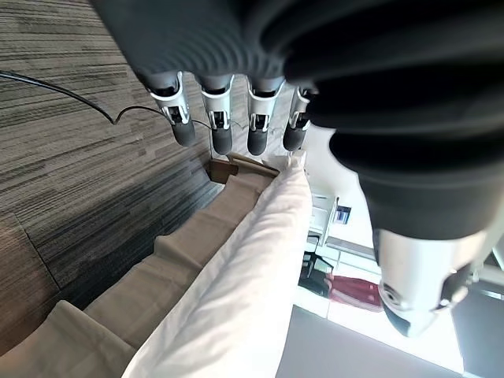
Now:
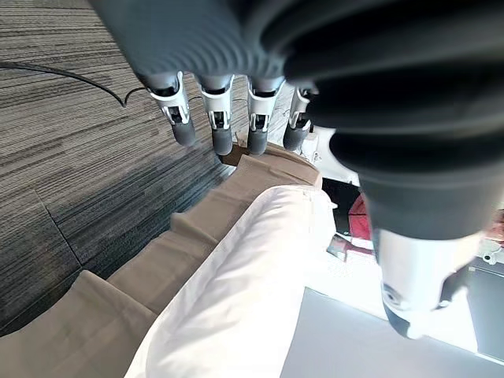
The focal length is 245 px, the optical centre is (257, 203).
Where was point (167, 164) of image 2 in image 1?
[154, 183]
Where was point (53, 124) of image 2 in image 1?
[36, 147]
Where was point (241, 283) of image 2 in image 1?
[225, 313]
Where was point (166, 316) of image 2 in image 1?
[145, 351]
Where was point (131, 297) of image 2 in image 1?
[110, 329]
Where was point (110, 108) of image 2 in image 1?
[96, 129]
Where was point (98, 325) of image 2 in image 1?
[74, 360]
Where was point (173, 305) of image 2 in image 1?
[153, 339]
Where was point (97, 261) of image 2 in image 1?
[77, 284]
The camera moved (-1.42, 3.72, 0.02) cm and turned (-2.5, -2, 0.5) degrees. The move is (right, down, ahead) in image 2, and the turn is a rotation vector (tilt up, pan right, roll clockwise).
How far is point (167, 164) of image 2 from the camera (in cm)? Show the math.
In image 1: (154, 183)
Lens distortion: small
Corrected for the turn = (154, 183) rotated by (2.5, 2, -0.5) degrees = (163, 173)
Shift in y = 173 - 164 = 9 px, too small to triangulate
Estimated depth ≈ 96.3 cm
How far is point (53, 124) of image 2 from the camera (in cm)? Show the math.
In image 1: (36, 147)
Lens distortion: small
Corrected for the turn = (36, 147) rotated by (2.5, 2, -0.5) degrees = (48, 139)
Shift in y = 139 - 124 = 15 px
Pixels from centre = 139 - 203 = -64 px
Depth = (focal length · move down - pixels from centre · move ahead) / shift = (245 · 3.72 - (-64) · 0.02) / 15 = (911.4 - (-1.28)) / 15 = 912.68 / 15 = 60.8 cm
